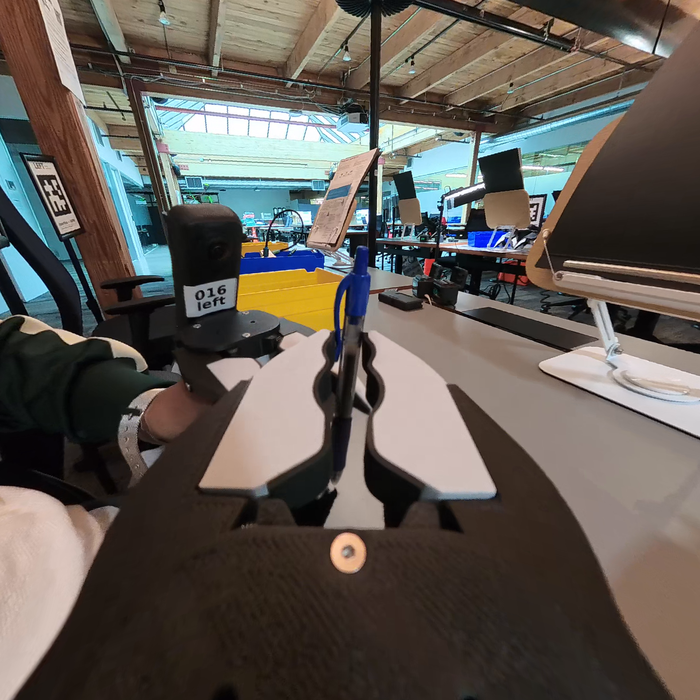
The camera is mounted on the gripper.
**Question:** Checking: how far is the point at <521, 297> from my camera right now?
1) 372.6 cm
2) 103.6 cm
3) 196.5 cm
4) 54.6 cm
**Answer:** 1

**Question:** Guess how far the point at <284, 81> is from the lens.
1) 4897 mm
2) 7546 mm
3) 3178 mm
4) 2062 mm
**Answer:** 1

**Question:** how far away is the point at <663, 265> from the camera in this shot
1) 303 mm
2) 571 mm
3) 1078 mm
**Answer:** 1

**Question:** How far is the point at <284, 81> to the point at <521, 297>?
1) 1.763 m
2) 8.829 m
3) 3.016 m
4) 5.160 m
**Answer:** 4

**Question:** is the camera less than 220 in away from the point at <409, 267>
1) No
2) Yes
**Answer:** 2

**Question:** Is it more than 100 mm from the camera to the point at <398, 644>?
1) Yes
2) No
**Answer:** 2

